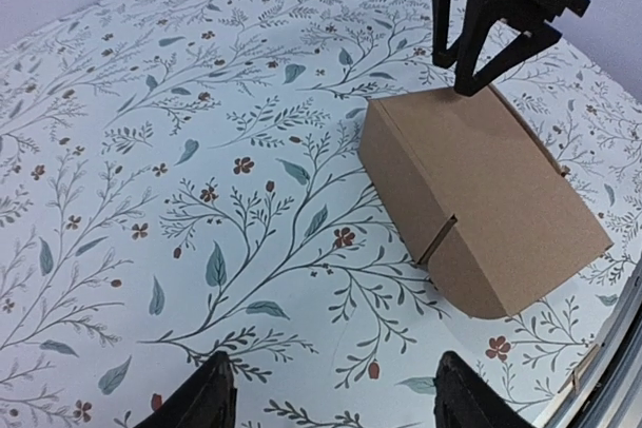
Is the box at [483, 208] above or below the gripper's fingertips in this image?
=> above
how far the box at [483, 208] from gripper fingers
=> 139 mm
